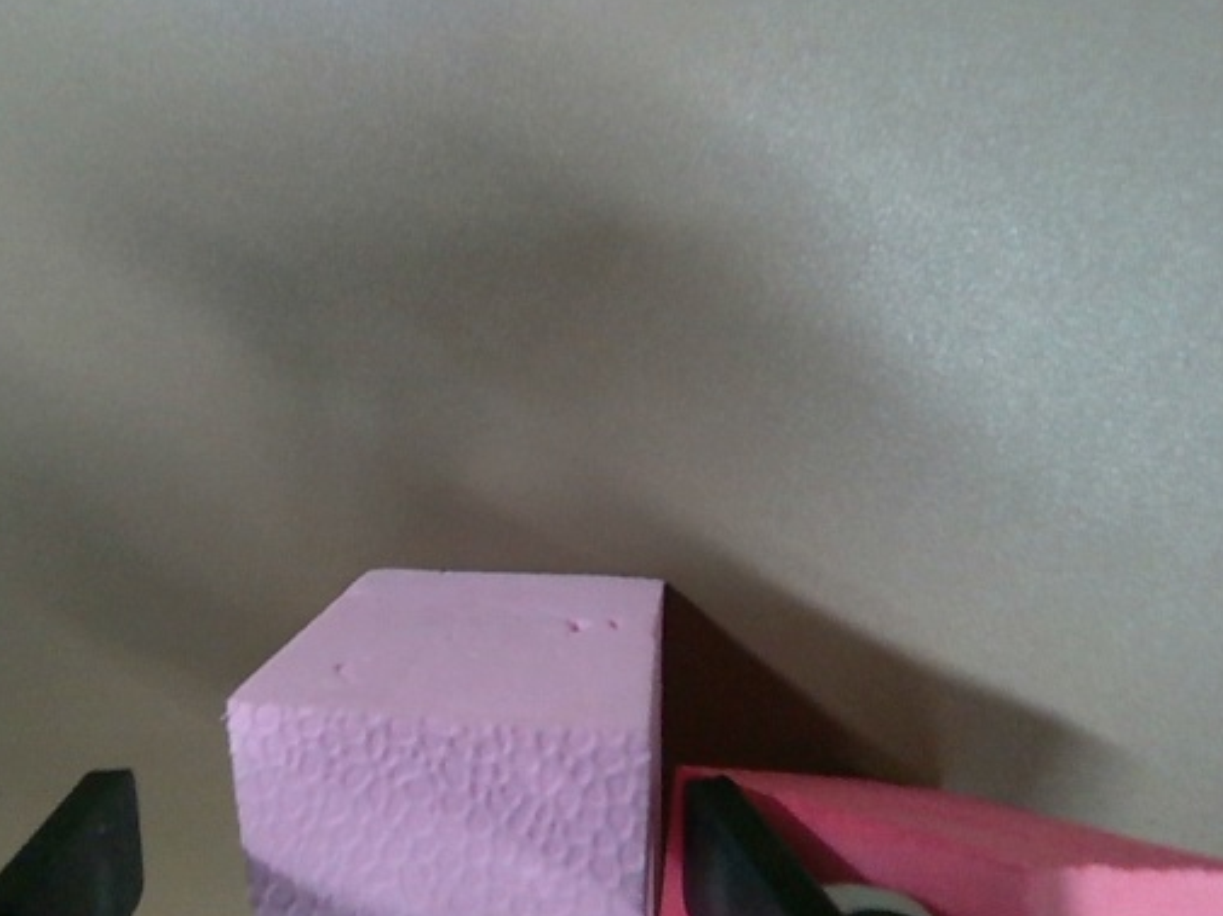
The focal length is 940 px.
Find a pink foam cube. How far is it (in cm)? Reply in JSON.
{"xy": [441, 750], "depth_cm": 12.1}
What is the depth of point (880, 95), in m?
0.15
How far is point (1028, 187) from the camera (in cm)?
15.0
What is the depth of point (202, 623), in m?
0.20
